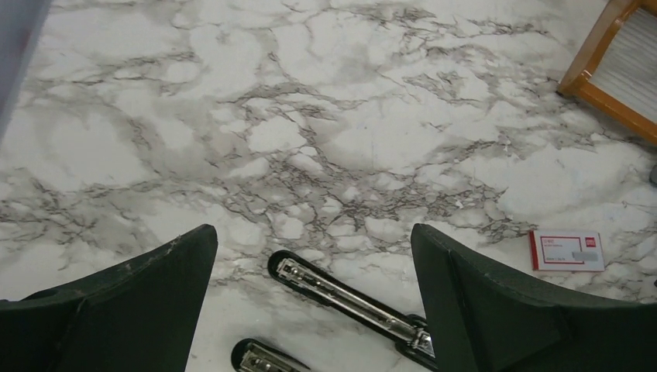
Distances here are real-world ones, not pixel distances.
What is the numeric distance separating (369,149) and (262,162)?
0.111 m

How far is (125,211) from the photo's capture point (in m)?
0.318

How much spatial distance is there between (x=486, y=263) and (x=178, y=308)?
0.098m

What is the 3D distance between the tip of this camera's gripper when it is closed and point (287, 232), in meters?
0.180

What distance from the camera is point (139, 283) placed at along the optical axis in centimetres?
8.7

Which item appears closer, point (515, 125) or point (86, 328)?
point (86, 328)

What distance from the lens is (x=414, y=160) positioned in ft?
1.157

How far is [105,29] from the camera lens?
0.366 m

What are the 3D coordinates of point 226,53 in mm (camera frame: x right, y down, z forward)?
(-116, -151, 369)

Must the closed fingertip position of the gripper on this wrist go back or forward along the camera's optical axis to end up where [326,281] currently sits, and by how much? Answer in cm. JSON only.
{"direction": "forward", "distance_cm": 13.9}

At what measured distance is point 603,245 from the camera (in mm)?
345

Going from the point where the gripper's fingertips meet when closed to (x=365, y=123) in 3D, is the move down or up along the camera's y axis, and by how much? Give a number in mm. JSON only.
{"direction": "up", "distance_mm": 90}

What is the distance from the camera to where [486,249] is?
334 millimetres

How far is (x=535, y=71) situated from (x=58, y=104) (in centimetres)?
52.8

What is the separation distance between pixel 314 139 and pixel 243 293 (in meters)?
0.166

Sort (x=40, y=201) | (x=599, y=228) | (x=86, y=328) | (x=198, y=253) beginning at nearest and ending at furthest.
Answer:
(x=86, y=328), (x=198, y=253), (x=40, y=201), (x=599, y=228)

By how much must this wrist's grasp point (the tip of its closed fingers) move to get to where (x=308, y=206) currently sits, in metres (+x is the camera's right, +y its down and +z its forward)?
(-0.015, -0.002, 0.183)

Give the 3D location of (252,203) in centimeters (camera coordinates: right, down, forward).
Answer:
(-7.7, 1.3, 32.9)

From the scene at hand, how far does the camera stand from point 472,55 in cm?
39.2

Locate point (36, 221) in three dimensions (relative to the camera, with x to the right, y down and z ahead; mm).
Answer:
(-276, 29, 310)

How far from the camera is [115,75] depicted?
0.353 meters

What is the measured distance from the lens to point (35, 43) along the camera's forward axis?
1.169ft

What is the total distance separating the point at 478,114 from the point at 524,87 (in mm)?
72

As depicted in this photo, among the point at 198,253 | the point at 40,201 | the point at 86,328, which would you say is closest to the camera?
the point at 86,328

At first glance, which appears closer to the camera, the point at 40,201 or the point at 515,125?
the point at 40,201

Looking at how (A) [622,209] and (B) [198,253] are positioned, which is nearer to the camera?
(B) [198,253]

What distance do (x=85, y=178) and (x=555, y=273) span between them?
47.5 centimetres
